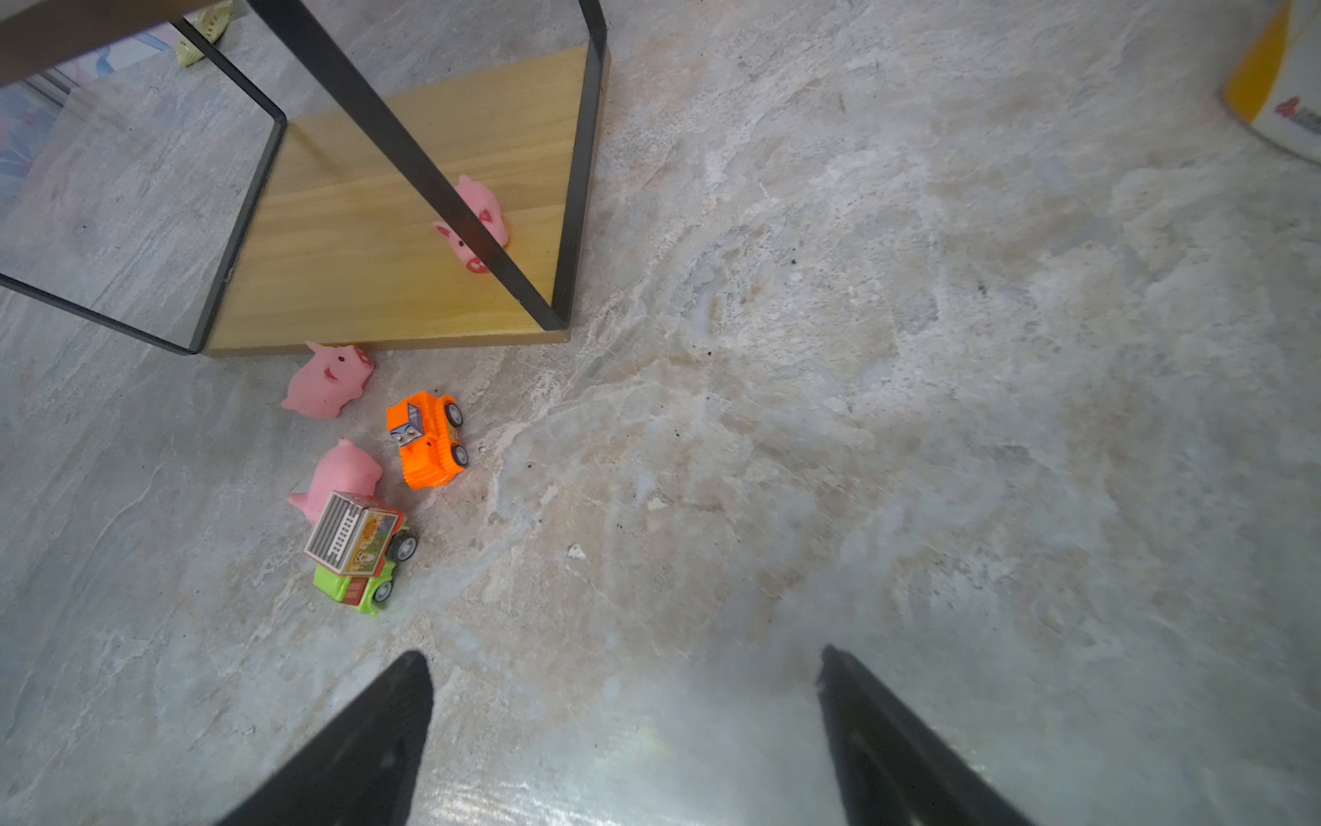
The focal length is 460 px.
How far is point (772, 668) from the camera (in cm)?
17.8
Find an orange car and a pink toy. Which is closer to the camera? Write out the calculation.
Orange car: at (424, 422), depth ≈ 23.4 cm
Pink toy: at (327, 383), depth ≈ 26.3 cm
Compare the depths: 23.4 < 26.3
Closer: orange car
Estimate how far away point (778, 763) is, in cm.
16.8
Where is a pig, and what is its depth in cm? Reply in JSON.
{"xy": [351, 471], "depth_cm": 24.0}
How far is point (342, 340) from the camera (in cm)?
28.8
